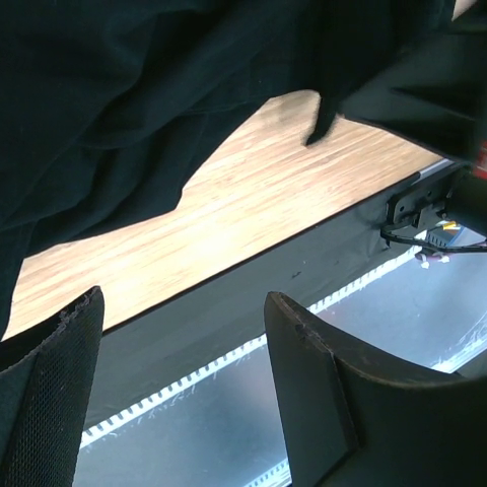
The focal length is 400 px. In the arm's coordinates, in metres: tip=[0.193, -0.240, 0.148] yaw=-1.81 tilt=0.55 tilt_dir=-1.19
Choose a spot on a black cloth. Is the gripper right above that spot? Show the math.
Black cloth: at (38, 124)
Spot straight below the gripper: (102, 185)
Offset right in the image: about -0.031 m
Offset up in the image: about 0.049 m
Image right, in the arm's axes = (cos(yaw), sin(yaw)) = (cos(-1.81), sin(-1.81)) = (-0.237, -0.972)
Image up, in the arm's axes = (-sin(yaw), cos(yaw)) = (0.972, -0.237)
Move = offset right * image right + offset up * image up = -0.031 * (-0.237, -0.972) + 0.049 * (0.972, -0.237) = (0.055, 0.019) m
New position = tip + move = (0.193, -0.240) + (0.055, 0.019) = (0.248, -0.221) m
Distance to move = sqrt(0.055^2 + 0.019^2) = 0.058 m
Lined up (within 0.02 m)? 0.058 >= 0.02, so no
